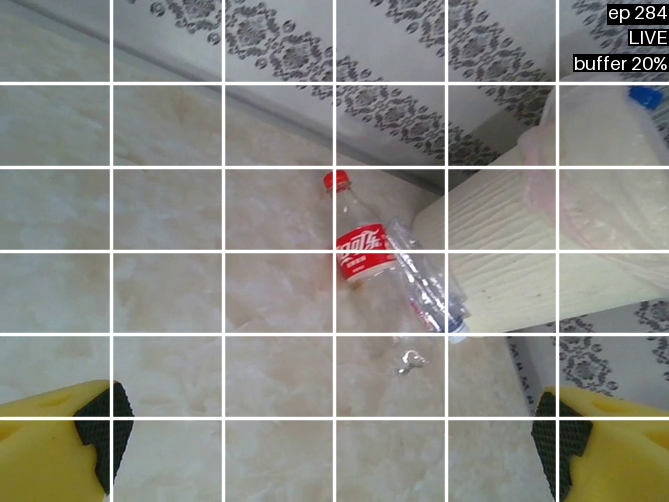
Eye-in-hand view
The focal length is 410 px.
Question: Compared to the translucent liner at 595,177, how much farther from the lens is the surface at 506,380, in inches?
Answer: 9.1 inches

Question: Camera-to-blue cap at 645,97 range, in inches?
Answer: 15.8 inches

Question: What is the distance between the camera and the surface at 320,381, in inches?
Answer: 15.8 inches

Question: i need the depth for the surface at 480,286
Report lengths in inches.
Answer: 20.7 inches

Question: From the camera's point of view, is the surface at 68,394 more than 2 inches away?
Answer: yes

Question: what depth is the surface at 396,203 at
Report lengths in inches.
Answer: 24.8 inches

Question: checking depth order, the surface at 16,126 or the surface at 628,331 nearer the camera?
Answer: the surface at 16,126

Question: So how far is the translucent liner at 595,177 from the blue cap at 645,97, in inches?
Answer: 3.7 inches

